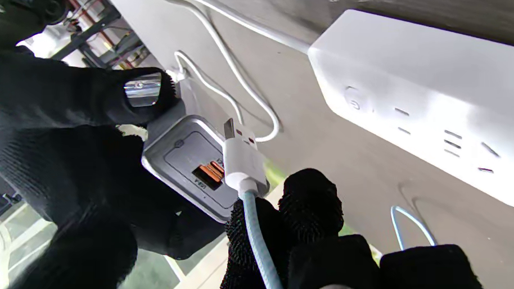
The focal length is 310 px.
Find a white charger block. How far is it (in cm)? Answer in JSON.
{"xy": [487, 105], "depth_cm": 9.4}
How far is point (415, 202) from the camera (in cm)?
26.2
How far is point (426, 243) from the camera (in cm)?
31.4
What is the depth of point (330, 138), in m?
0.313
